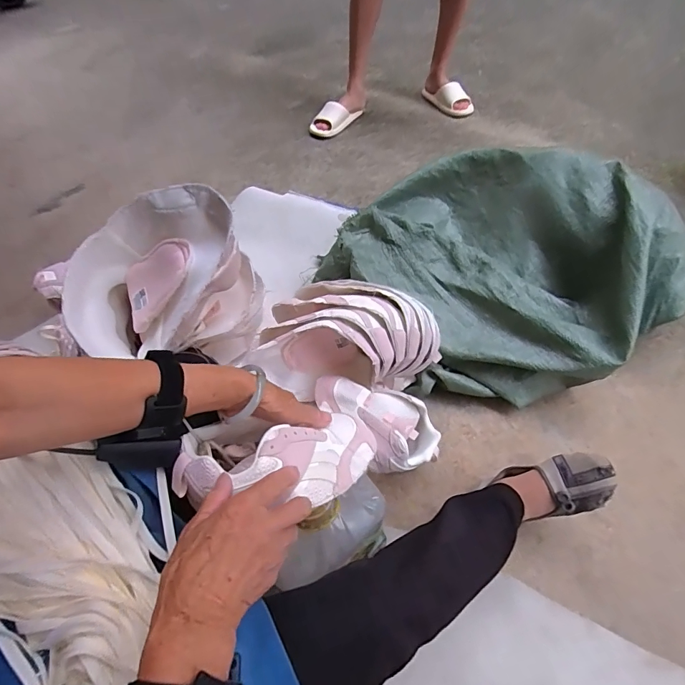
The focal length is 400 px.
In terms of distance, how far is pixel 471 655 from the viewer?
1.912 ft

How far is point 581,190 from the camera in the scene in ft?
2.581

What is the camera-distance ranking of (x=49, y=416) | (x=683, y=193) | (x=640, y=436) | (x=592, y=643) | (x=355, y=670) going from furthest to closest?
(x=683, y=193) → (x=640, y=436) → (x=592, y=643) → (x=355, y=670) → (x=49, y=416)

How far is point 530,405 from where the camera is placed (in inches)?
32.76

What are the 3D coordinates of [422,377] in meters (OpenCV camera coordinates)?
(0.160, 0.071, 0.806)

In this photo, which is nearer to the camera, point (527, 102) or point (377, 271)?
point (377, 271)

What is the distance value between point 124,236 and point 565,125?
166.1 centimetres

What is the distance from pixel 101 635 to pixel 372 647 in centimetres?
22.1

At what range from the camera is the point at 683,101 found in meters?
1.662

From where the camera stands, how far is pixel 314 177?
137.3cm

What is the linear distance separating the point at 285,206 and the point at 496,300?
723 millimetres

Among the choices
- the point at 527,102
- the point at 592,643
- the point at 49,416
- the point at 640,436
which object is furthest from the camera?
the point at 527,102

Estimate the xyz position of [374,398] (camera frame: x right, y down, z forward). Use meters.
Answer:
(0.053, 0.093, 0.666)

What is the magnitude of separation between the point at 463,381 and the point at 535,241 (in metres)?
0.332

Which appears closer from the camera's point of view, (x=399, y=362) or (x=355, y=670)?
(x=355, y=670)

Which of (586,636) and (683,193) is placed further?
(683,193)

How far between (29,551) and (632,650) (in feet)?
2.574

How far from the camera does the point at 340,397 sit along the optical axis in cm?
66.0

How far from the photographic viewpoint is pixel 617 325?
714 millimetres

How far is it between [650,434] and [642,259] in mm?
343

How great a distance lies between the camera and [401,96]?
1.701m

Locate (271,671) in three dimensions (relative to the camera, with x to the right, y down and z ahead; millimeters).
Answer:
(-55, 254, 310)

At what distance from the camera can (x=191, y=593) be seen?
0.266 metres
